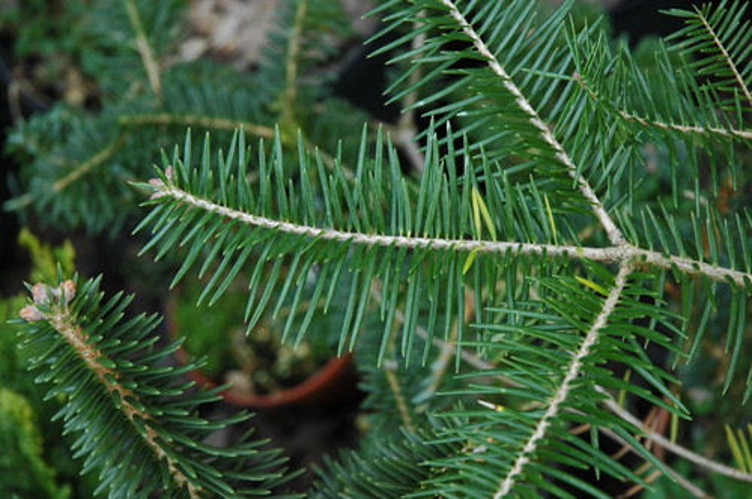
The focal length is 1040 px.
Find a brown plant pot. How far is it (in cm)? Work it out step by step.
Location: (294, 396)
Endpoints: (178, 359), (355, 394)
Span in the image = √((355 - 178)² + (394 - 359)²) = 180 px
True span ≈ 13.0 cm
Depth = focal length · true span / span in the image = 1040 · 13.0 / 180 = 75.1 cm
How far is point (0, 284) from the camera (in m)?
0.851
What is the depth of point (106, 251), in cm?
86.2
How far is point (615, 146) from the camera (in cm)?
41.8
